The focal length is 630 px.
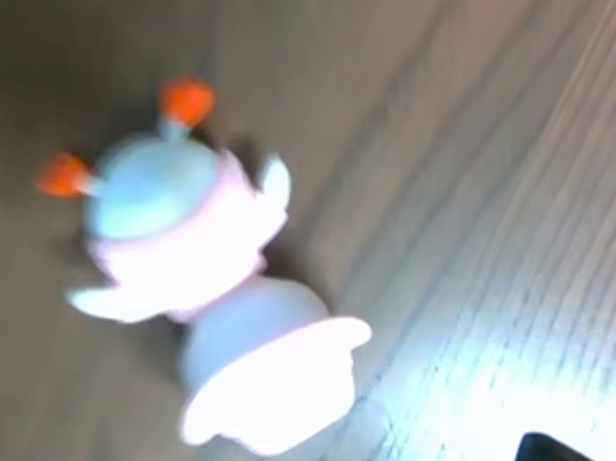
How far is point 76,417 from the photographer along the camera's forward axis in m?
0.223

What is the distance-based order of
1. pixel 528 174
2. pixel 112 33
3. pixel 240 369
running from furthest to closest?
pixel 528 174, pixel 112 33, pixel 240 369

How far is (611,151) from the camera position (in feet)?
0.778

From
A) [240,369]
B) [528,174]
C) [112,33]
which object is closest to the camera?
[240,369]

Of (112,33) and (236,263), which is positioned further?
(112,33)

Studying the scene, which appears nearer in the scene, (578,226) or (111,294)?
(111,294)

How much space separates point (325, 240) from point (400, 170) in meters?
0.036

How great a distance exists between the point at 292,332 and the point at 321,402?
0.025 metres

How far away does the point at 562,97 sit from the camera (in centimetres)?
23.4

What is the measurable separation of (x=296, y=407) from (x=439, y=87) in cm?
12.0

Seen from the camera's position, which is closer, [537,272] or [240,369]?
[240,369]

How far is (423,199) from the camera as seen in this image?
0.758 feet

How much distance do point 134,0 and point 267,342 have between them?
12.7 centimetres

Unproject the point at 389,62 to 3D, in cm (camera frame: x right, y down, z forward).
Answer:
(2.7, -5.8, 22.6)

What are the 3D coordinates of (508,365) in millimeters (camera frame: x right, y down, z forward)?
(71, 49, 239)

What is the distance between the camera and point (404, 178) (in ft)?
0.753

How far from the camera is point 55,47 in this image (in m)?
0.212

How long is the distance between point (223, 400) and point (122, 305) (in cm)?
4.3

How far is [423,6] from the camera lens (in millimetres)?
225

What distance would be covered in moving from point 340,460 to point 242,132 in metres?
0.126

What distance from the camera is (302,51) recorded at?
0.222 meters

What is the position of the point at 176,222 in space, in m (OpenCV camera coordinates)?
(-0.039, -0.002, 0.182)

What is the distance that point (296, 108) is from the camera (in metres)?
0.223
